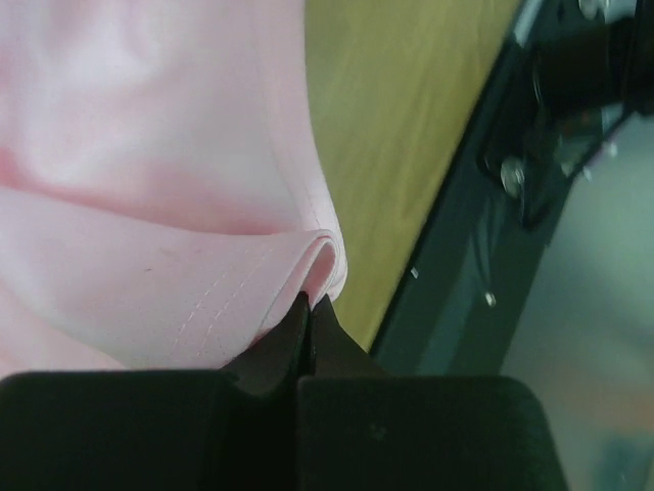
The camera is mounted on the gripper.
From where the picture was taken, the spot at (409, 298) is about 10.7 inches away.
The depth of the spot at (613, 388) is 16.6 inches.
From the viewpoint of this photo, the spot at (24, 100) is 5.9 inches away.
Measured from the camera, the farther of the spot at (312, 217) and the spot at (497, 303) is the spot at (497, 303).
Of the spot at (570, 419) and the spot at (117, 64), the lower depth value goes to the spot at (117, 64).
Measured in 3D, the distance from the spot at (312, 217) to the spot at (497, 303) is 7.6 inches.
